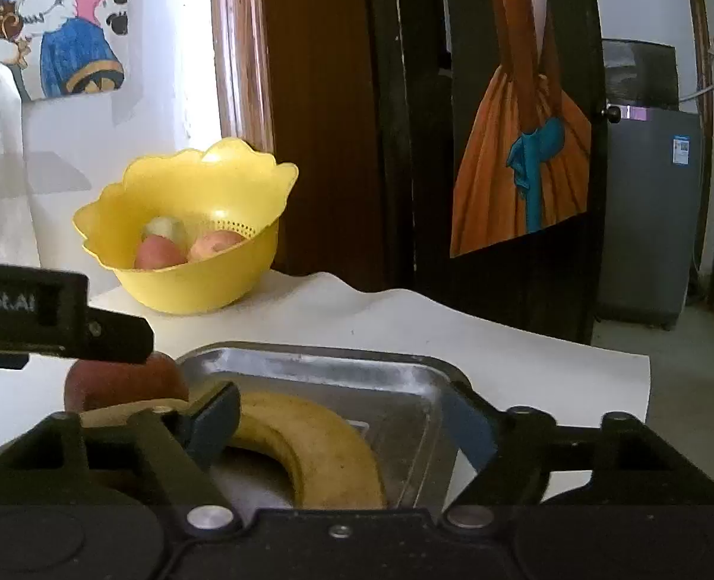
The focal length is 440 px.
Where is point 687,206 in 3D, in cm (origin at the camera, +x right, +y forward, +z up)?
(121.6, 127.5, 30.0)

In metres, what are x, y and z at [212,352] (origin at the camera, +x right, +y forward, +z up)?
(-0.104, 0.308, -0.045)

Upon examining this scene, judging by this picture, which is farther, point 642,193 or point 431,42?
point 642,193

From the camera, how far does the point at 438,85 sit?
64.2cm

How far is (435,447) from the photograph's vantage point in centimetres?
19.3

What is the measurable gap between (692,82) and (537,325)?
1521 millimetres

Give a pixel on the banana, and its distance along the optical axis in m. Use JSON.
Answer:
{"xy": [319, 444], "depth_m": 0.180}

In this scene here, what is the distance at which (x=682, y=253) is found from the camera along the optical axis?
1.35 metres

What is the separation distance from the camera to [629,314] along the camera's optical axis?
1514mm

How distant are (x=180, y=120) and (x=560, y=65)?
839 millimetres

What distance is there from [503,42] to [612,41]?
128.2cm

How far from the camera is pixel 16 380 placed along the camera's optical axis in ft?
0.93

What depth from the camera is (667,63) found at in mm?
1397

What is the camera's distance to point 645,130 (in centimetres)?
125.6

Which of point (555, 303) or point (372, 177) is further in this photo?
point (555, 303)

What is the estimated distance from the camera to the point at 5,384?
275 millimetres

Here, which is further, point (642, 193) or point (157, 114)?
point (642, 193)

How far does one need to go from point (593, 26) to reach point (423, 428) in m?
1.23
